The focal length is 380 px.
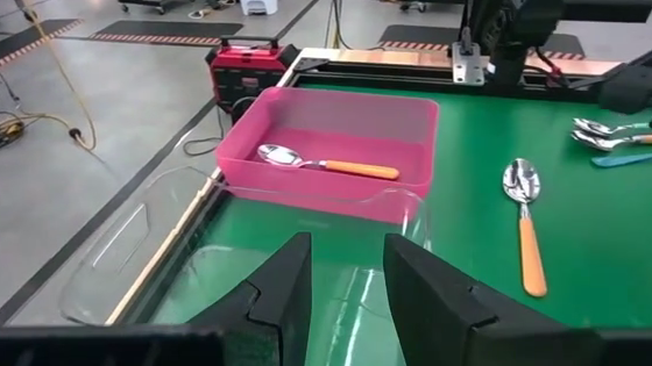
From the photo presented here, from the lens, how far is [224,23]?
350.6cm

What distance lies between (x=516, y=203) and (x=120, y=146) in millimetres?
2179

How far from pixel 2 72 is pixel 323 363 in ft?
12.525

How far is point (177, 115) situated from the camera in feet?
7.643

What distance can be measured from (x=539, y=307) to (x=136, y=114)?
2520 mm

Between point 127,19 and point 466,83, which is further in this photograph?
point 127,19

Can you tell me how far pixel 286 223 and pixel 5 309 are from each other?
1.511 m

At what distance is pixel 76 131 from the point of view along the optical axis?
2.206m

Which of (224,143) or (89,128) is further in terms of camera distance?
(89,128)

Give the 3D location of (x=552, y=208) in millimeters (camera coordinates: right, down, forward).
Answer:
(260, 29, 438)

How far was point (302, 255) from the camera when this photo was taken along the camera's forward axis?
88 mm

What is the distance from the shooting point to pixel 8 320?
1.304 meters

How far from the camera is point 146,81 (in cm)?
269.5

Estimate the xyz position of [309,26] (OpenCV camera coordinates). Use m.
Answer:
(-0.155, -1.422, 3.398)

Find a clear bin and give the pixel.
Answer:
[171, 249]

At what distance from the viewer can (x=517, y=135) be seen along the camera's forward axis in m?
0.553

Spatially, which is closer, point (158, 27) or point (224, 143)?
point (224, 143)

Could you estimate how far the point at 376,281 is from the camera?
0.369 metres
